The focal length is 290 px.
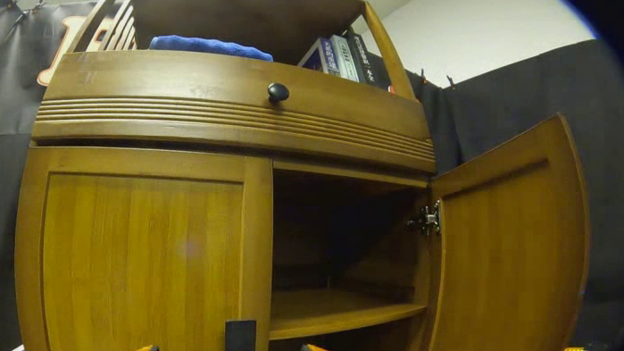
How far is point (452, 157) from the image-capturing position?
110.5 centimetres

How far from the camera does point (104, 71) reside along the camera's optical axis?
25.2 centimetres

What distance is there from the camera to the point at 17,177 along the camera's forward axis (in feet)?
1.285

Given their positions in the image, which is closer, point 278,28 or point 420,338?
point 420,338

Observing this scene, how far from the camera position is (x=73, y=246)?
187mm

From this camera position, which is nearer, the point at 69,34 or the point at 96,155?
the point at 96,155

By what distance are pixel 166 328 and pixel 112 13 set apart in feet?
3.175

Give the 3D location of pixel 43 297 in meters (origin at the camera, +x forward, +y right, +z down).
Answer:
(0.154, -0.247, 0.125)

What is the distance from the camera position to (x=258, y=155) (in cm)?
30.5

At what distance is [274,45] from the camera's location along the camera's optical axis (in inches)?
28.32

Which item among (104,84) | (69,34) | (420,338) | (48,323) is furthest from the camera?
(69,34)

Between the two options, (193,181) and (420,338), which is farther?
(420,338)

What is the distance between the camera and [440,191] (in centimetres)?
41.2

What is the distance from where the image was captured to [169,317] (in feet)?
0.700

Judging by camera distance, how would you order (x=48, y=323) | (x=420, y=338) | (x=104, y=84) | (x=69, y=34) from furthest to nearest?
(x=69, y=34) → (x=420, y=338) → (x=104, y=84) → (x=48, y=323)

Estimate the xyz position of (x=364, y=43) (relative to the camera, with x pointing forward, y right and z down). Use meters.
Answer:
(0.616, 0.148, -0.359)

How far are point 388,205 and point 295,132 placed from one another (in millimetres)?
276

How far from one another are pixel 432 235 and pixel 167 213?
371mm

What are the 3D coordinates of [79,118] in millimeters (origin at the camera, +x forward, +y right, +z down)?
(220, -233, -81)

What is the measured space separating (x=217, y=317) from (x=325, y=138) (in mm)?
256

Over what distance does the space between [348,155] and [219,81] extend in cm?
18.3

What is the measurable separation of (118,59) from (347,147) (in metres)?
0.309

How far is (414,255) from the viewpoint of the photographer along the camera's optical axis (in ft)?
1.435
